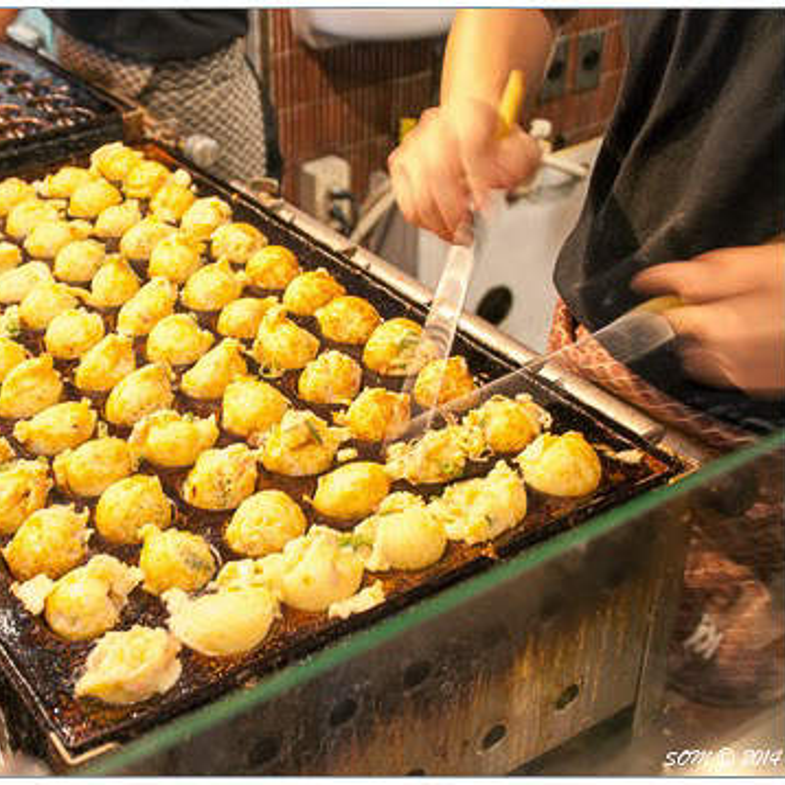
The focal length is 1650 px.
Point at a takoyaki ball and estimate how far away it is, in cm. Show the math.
Location: (222, 619)
Edge pixels: (169, 621), (279, 615)
Size in pixels = √((279 - 169)² + (621 - 615)²) = 110 px
Real size ≈ 4.5 cm
Depth = focal length · real size / size in pixels = 1650 · 4.5 / 110 = 67.5 cm
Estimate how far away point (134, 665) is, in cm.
65.8
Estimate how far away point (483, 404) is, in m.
0.778
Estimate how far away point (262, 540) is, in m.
0.730
